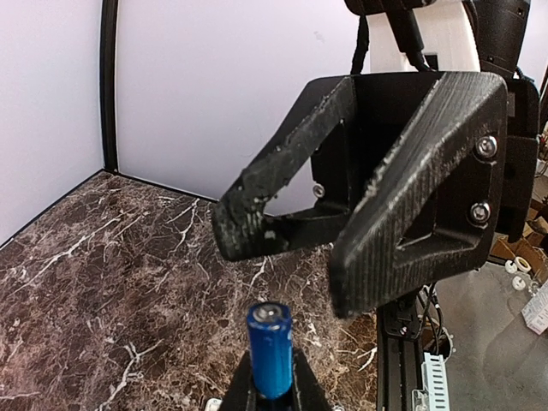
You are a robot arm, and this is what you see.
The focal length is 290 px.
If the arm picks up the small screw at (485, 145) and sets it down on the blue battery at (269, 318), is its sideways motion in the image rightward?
no

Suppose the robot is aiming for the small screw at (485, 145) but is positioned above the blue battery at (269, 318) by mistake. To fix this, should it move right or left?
right

